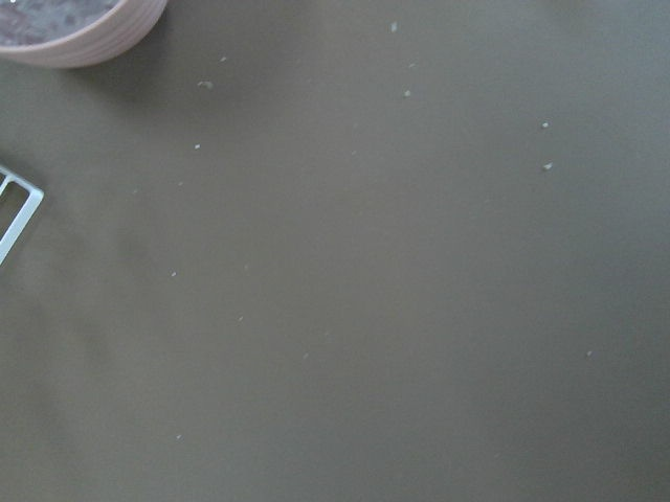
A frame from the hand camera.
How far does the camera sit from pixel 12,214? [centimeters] ~41.1 cm
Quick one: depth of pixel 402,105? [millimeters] ~400 mm
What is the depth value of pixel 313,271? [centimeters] ~39.4 cm
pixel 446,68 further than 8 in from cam yes
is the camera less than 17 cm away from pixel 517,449 no
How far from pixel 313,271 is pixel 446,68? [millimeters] ~199 mm
